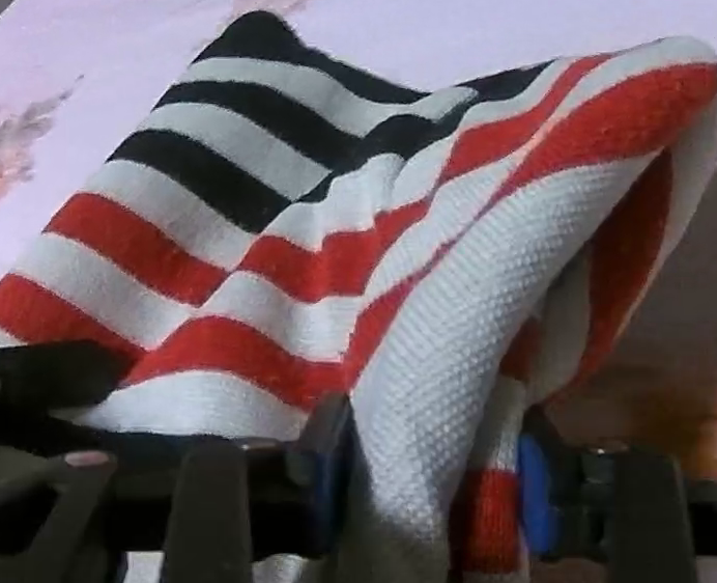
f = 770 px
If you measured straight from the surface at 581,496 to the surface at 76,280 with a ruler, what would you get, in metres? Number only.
0.201
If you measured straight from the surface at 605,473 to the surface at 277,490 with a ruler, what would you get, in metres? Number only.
0.043
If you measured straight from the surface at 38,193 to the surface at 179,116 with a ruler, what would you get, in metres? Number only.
0.240
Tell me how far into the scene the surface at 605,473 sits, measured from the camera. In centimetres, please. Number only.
9.1
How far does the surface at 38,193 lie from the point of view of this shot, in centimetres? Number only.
48.3
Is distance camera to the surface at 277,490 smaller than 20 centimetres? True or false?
True
